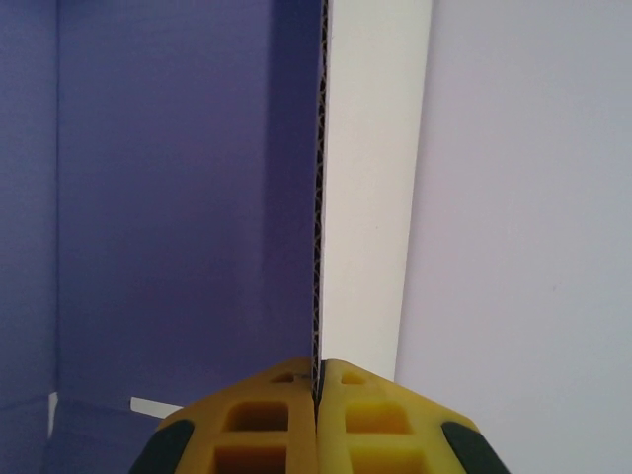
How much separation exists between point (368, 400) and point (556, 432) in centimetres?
50.2

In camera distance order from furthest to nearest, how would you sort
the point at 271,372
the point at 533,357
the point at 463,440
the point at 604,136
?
the point at 533,357, the point at 604,136, the point at 271,372, the point at 463,440

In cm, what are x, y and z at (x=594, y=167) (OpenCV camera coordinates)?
(29.2, -7.3, 40.2)

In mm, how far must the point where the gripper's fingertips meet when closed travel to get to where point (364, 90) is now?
307

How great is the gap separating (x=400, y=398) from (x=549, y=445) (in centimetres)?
51.0

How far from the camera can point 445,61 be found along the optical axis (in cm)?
47.1

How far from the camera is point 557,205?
0.424 meters

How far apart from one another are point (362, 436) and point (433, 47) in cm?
51.3

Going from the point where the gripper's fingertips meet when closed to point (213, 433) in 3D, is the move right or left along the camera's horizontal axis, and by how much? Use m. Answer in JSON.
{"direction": "left", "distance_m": 0.018}

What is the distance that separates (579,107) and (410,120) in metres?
0.175

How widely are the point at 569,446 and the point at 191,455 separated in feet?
1.759

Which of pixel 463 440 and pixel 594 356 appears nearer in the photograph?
pixel 463 440

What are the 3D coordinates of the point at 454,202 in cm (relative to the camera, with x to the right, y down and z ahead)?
(17.1, -4.2, 48.3)

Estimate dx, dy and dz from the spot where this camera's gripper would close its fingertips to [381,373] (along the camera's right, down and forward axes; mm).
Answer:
(82, 144, 410)

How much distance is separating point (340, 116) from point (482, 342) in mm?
342

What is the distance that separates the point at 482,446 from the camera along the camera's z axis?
5.8 centimetres

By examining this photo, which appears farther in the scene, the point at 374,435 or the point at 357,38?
the point at 357,38

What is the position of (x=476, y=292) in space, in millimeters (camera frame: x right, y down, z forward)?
(198, 71, 481)

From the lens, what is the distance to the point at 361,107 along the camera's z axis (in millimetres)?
349

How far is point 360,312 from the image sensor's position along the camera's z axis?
41.4cm

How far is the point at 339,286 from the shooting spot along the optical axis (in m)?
0.362

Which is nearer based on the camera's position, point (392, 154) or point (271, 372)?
point (271, 372)

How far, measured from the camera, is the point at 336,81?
0.306 metres

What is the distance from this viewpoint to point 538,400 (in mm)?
454

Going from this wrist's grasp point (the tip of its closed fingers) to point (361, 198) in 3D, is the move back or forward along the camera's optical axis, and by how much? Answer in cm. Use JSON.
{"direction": "forward", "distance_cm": 28.3}

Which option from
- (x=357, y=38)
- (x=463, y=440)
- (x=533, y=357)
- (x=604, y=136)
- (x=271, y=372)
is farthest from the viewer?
(x=533, y=357)

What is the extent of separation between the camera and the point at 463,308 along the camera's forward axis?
1.613 ft
